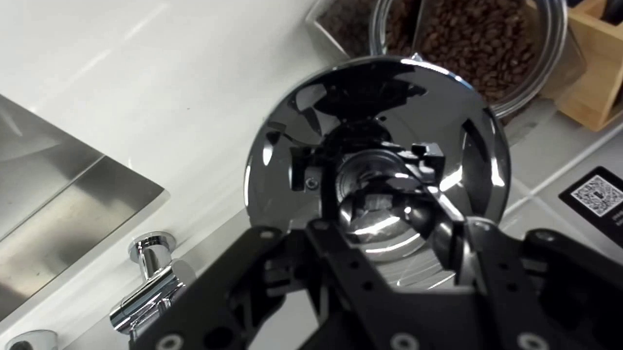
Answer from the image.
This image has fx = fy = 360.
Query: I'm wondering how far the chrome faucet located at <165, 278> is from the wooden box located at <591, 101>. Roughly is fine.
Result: 457 mm
